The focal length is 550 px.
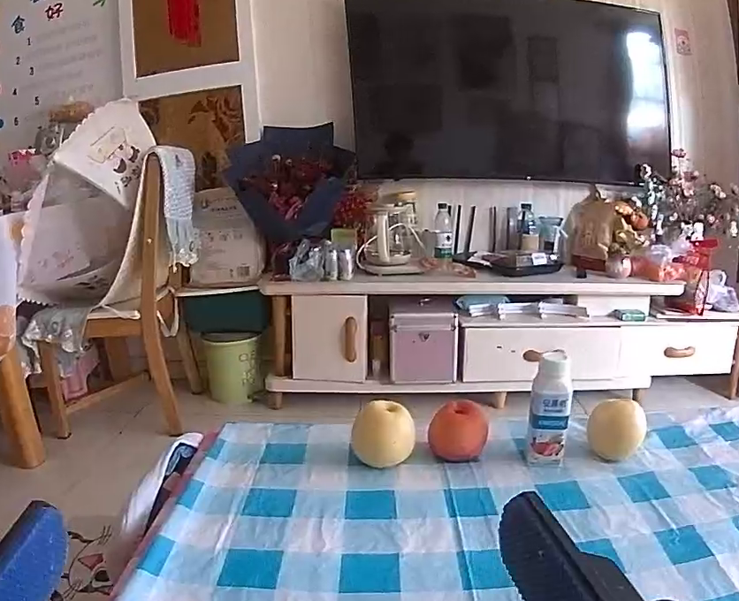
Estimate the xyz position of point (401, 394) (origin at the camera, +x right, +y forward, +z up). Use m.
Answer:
(0.111, 1.793, -0.312)

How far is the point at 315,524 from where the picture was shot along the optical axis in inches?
20.77

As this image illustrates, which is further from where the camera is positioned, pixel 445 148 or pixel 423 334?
pixel 445 148

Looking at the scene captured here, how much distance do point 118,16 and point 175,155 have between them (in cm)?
87.8

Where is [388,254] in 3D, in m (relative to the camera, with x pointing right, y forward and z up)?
(0.063, 1.746, 0.147)

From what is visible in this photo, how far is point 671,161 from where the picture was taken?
1.851 m

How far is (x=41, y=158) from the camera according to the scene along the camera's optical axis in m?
1.392

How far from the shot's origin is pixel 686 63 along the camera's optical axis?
1795mm

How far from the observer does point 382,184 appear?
76.04 inches

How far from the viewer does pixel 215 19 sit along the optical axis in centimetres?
179.7

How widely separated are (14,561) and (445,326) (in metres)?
1.659

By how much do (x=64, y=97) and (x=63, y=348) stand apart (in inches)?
44.76

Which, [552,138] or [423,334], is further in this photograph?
[552,138]

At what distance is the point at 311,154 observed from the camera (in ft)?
6.036

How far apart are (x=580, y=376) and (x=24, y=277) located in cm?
181.0

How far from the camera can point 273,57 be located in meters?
1.847

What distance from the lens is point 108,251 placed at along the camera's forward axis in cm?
151.1

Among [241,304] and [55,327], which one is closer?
[55,327]

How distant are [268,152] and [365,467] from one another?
143.5 cm

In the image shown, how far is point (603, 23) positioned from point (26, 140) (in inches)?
94.40

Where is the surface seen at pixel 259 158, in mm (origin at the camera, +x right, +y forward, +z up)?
(-370, 1813, 498)
